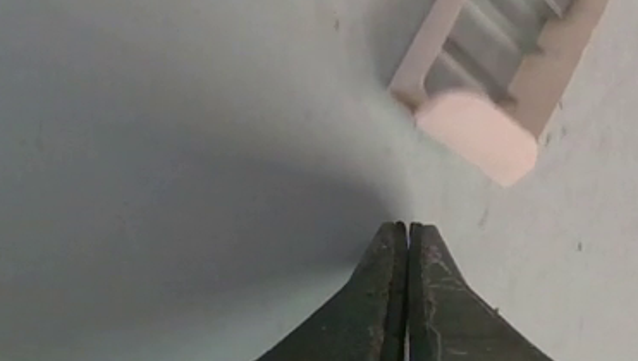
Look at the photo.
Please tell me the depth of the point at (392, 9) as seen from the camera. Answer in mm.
I'd estimate 144 mm.
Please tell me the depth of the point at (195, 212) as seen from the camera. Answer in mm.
I'd estimate 133 mm.
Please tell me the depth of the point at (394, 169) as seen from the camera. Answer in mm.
I'd estimate 151 mm.
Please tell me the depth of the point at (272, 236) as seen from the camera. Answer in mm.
I'd estimate 141 mm.
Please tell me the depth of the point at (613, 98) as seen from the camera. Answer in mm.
I'd estimate 178 mm.
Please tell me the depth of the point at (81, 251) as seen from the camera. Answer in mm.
I'd estimate 125 mm.
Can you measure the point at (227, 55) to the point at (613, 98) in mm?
I get 102 mm.
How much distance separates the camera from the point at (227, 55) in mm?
The depth is 130 mm.
